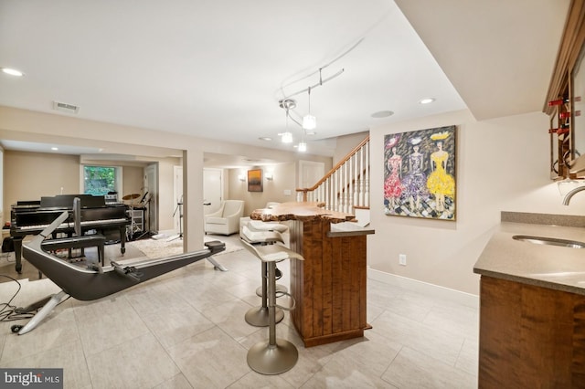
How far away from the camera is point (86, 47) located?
61.4 inches

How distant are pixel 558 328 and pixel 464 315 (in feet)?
6.35

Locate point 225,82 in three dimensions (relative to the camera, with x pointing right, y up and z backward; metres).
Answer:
(-0.60, 1.00, -2.08)

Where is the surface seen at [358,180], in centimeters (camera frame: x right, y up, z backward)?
(115, 25, -402)

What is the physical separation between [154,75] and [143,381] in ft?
7.61

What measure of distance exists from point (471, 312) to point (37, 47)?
14.4 feet

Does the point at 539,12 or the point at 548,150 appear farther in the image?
the point at 548,150

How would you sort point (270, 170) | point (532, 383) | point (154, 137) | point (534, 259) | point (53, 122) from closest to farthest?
point (532, 383) < point (534, 259) < point (53, 122) < point (154, 137) < point (270, 170)

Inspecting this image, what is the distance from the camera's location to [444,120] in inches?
109

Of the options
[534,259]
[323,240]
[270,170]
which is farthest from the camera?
[270,170]

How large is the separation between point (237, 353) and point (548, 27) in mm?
2786

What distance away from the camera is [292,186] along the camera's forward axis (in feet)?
21.6

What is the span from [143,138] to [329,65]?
128 inches

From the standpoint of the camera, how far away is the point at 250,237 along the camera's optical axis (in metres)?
2.57

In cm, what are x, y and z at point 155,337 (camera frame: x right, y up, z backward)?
(-122, -128, -208)

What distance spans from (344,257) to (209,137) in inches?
135

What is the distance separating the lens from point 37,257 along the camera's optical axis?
2033 mm

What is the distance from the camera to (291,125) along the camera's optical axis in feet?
11.6

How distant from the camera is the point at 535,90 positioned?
1.81 metres

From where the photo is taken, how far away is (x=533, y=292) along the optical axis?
0.91m

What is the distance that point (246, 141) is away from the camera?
4.61 m

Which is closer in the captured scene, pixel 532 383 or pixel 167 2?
pixel 532 383

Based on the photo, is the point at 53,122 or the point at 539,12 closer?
the point at 539,12
